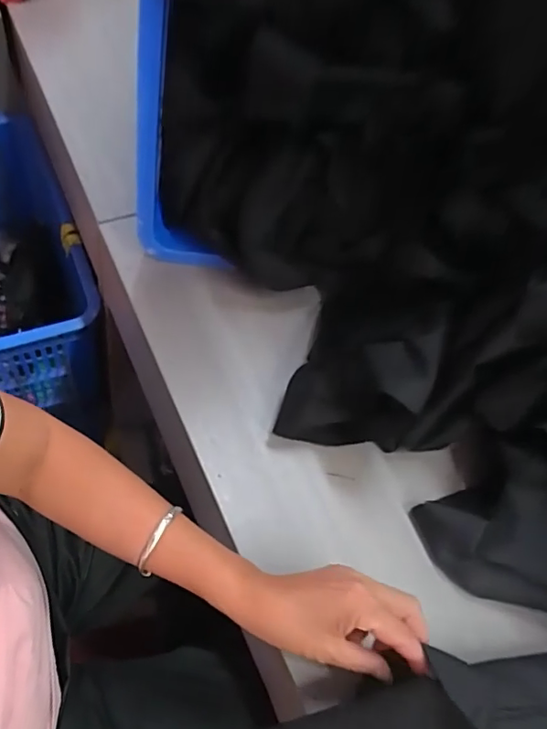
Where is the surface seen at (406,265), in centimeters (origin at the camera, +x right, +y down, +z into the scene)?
(11.2, -7.9, 56.5)

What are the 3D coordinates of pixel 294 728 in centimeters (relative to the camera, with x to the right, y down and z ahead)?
(1.5, 26.6, 35.8)

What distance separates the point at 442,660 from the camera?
381 mm

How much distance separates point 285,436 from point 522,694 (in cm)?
27.7

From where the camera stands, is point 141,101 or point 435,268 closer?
point 141,101

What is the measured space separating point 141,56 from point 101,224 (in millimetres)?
203

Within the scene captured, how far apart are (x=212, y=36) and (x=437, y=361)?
315 millimetres

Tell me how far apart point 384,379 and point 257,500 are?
15.6cm

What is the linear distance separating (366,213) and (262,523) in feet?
1.089

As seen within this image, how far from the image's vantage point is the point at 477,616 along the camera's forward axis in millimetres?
487

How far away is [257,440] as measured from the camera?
1.767 feet

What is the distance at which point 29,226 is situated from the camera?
37.18 inches

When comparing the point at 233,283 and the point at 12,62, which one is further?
the point at 12,62

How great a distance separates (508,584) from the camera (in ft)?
1.605

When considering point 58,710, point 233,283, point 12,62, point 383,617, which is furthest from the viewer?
point 12,62

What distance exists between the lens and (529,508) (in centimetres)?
51.7

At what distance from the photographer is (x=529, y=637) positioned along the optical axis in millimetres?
496

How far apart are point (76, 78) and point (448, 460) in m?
0.632

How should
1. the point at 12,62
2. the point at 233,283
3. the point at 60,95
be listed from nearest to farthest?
the point at 233,283 → the point at 60,95 → the point at 12,62

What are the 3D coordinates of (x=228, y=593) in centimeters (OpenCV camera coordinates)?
(-3.5, 17.7, 38.7)

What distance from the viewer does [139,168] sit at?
0.531 metres

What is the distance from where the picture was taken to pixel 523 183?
586 mm
